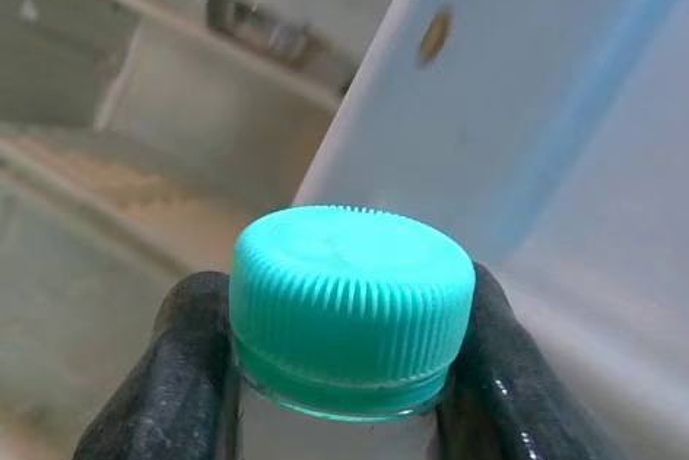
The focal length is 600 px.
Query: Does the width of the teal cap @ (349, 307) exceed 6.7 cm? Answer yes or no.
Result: no
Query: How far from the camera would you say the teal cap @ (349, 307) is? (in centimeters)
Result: 6
